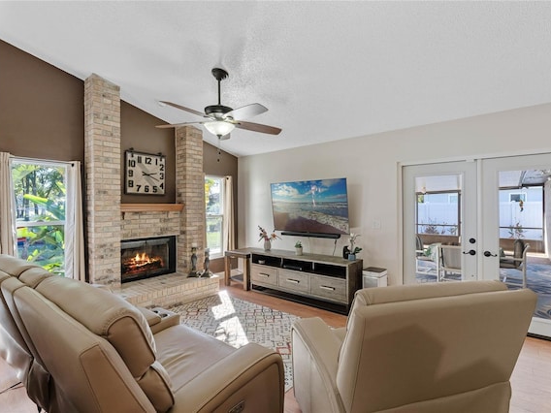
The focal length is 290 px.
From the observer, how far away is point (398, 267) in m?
3.88

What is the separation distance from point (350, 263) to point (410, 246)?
2.77 ft

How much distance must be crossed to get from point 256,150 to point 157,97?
1942 millimetres

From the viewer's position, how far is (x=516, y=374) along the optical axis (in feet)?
7.74

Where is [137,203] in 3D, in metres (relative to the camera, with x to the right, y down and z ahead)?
(-2.07, -0.05, 4.43)

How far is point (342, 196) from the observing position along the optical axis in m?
4.12

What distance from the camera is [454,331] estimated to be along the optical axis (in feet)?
4.15

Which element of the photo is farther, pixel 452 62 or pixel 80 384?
pixel 452 62

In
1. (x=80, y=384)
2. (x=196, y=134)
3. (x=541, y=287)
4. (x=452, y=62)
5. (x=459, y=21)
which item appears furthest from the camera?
(x=196, y=134)

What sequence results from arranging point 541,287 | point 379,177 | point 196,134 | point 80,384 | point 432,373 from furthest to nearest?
point 196,134, point 379,177, point 541,287, point 432,373, point 80,384

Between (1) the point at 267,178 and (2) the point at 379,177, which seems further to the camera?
(1) the point at 267,178

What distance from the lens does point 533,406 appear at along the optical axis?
6.51ft

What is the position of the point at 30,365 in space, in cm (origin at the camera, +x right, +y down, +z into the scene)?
(-131, 85, 160)

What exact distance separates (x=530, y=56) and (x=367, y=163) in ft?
6.93

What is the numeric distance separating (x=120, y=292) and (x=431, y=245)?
4.09 meters

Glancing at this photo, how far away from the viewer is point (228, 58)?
9.32 feet

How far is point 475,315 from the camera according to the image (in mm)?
1271

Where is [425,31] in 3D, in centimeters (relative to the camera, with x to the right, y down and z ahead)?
(115, -134, 216)

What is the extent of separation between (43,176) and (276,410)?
152 inches

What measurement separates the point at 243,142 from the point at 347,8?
127 inches

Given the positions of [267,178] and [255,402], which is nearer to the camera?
[255,402]

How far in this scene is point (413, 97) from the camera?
10.1 feet

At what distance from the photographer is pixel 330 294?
3946mm
